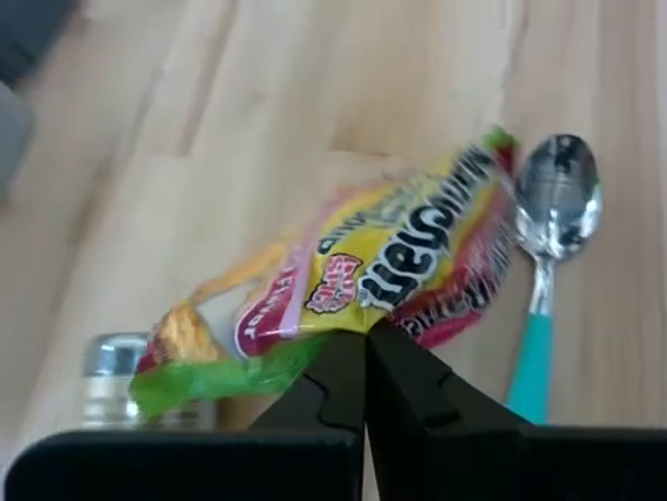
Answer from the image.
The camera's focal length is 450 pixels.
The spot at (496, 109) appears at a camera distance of 244 mm.
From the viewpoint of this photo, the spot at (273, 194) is 254 mm away.
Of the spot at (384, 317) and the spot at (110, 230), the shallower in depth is the spot at (384, 317).
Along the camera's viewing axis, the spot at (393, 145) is 249 mm out.
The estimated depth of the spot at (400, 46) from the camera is 270 mm.
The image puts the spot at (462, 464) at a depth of 48 mm.
